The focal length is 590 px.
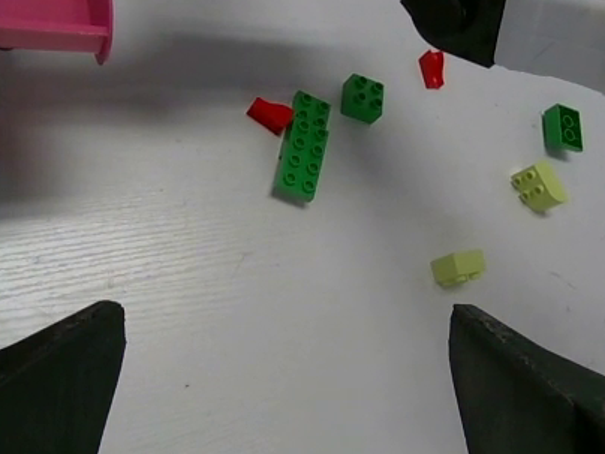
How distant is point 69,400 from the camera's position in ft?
0.380

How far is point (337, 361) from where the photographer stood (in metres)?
0.450

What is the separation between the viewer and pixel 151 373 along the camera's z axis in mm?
391

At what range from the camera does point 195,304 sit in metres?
0.417

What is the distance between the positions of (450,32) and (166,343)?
0.889 ft

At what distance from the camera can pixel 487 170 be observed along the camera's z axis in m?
0.578

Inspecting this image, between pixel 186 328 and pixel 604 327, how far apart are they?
424mm

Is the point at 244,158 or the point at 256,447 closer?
the point at 256,447

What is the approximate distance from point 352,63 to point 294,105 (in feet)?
0.294

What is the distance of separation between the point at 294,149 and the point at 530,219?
267 mm

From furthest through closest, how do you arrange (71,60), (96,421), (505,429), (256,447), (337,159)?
(337,159) > (71,60) > (256,447) > (96,421) > (505,429)

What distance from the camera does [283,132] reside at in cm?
49.0

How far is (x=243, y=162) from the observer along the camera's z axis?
467 millimetres

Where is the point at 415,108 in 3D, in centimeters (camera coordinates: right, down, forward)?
(10.7, -11.2, 56.1)

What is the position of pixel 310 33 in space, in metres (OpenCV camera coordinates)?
(0.007, -0.173, 0.534)

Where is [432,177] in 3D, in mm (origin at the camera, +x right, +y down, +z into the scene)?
(120, -45, 544)

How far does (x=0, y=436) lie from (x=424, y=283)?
0.443 metres

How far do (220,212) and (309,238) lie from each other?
7.5 cm

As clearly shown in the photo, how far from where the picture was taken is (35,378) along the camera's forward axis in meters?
0.102

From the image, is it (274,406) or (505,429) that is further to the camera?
(274,406)

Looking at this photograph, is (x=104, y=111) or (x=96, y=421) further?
(x=104, y=111)

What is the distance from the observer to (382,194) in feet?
1.690

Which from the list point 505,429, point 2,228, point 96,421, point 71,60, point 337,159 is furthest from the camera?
point 337,159
